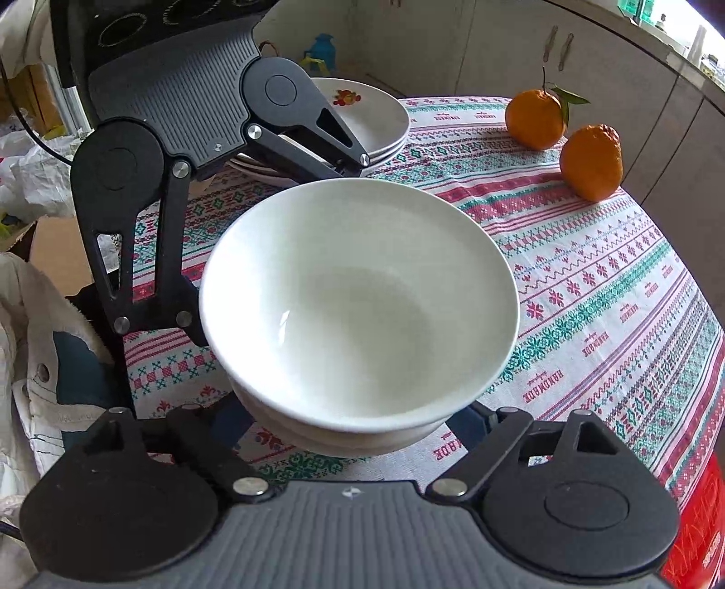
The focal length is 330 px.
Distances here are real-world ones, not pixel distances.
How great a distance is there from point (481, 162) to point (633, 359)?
25.0cm

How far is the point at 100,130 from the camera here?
0.092 m

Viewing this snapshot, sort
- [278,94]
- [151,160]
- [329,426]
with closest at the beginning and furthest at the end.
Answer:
1. [329,426]
2. [151,160]
3. [278,94]

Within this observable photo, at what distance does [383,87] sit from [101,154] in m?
1.771

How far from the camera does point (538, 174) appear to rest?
321mm

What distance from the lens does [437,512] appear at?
0.048 meters

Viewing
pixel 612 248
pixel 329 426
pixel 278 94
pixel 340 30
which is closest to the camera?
pixel 329 426

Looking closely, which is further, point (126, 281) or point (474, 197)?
point (474, 197)

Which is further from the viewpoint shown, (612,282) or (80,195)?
(612,282)

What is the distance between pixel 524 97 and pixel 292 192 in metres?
0.365

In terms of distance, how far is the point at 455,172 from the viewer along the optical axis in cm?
30.3

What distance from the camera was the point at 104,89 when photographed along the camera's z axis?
86 mm

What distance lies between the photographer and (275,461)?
6.47 inches

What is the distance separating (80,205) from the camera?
0.094m

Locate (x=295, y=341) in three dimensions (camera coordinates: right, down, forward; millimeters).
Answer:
(-23, 13, 139)

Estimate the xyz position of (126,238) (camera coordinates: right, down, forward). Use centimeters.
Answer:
(-8.8, -2.9, 10.9)

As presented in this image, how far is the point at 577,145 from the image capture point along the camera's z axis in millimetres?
277

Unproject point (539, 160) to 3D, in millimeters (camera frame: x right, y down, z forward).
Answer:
(234, -187, 341)

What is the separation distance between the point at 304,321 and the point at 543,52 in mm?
1152

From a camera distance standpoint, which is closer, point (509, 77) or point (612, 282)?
point (612, 282)

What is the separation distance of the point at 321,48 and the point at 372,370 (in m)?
1.722

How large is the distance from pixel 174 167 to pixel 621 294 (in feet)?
1.164

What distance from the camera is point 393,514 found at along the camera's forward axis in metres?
0.048
